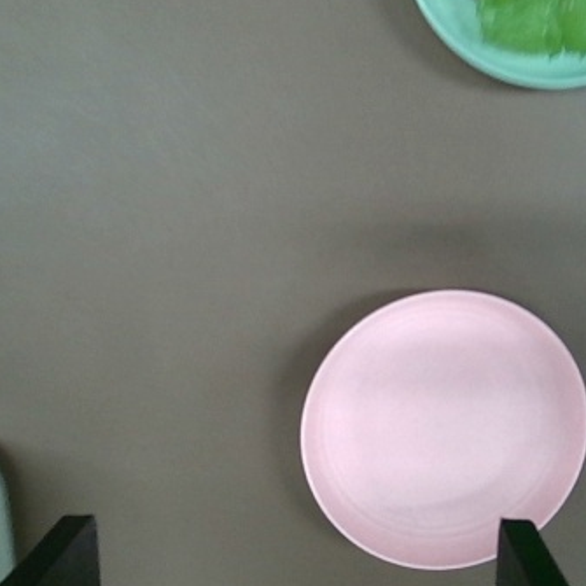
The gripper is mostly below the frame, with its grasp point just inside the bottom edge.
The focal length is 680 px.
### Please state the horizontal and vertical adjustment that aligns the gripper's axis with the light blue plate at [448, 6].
77 mm to the right / 223 mm up

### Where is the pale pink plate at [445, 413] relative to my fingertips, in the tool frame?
85 mm to the right / 44 mm down / 315 mm forward

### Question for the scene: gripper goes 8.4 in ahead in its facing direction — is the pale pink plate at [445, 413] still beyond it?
yep

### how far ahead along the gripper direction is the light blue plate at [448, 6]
275 mm

